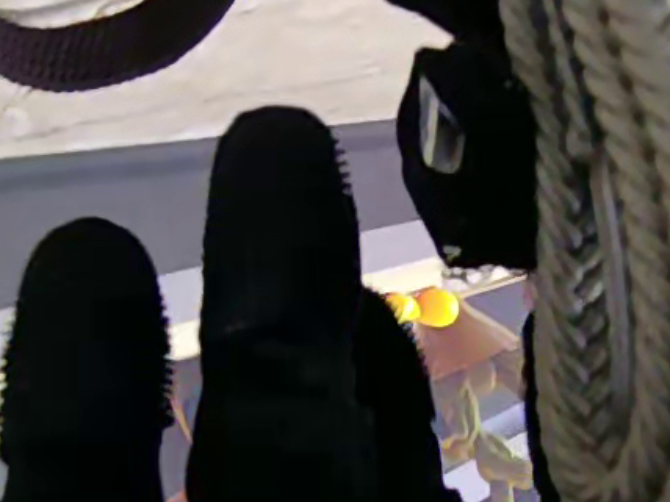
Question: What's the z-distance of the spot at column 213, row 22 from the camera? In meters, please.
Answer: about 0.338 m

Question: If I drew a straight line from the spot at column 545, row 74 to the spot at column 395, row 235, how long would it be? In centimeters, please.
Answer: about 50.9 cm

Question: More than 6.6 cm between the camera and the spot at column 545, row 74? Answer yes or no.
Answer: yes

